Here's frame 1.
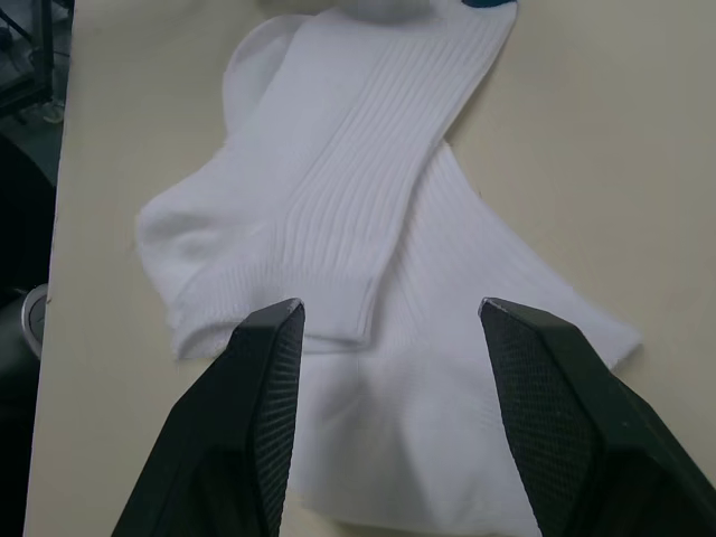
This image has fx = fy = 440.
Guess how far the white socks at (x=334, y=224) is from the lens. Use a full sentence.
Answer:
Seen from the camera, the white socks at (x=334, y=224) lies at a depth of 14.9 centimeters.
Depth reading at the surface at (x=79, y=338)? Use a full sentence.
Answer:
The surface at (x=79, y=338) sits 15.3 centimeters from the camera.
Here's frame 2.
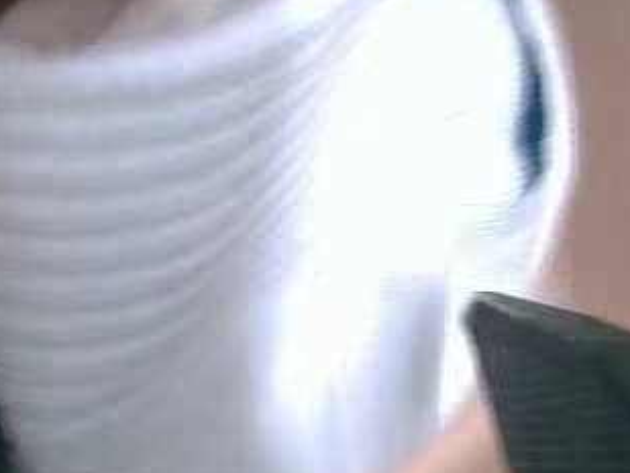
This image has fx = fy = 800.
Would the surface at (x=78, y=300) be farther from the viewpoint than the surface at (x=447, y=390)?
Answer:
no
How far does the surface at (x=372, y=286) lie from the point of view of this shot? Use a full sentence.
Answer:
The distance from the camera to the surface at (x=372, y=286) is 11.6 centimeters.
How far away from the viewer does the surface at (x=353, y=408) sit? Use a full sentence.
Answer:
The distance between the lens and the surface at (x=353, y=408) is 11.3 centimeters.
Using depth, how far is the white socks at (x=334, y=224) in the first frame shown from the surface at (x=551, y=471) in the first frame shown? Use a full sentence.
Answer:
The distance from the white socks at (x=334, y=224) in the first frame shown to the surface at (x=551, y=471) in the first frame shown is 10.1 centimeters.
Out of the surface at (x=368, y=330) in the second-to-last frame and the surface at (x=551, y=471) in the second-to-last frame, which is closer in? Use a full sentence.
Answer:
Of the surface at (x=368, y=330) in the second-to-last frame and the surface at (x=551, y=471) in the second-to-last frame, the one in front from the camera's view is the surface at (x=551, y=471) in the second-to-last frame.
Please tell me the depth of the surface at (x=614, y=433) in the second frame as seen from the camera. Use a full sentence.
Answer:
Relative to the camera, the surface at (x=614, y=433) in the second frame sits at a depth of 7.6 centimeters.
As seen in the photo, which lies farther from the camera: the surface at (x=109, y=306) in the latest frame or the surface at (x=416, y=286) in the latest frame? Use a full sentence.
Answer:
Measured from the camera, the farther of the surface at (x=109, y=306) in the latest frame and the surface at (x=416, y=286) in the latest frame is the surface at (x=416, y=286) in the latest frame.
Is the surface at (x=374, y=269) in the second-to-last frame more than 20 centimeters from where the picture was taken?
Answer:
no
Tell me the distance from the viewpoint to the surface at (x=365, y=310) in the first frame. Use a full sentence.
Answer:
Looking through the camera, the surface at (x=365, y=310) in the first frame is about 13.1 centimeters away.
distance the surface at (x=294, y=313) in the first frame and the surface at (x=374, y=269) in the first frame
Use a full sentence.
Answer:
The real-world distance between the surface at (x=294, y=313) in the first frame and the surface at (x=374, y=269) in the first frame is approximately 4.0 centimeters.
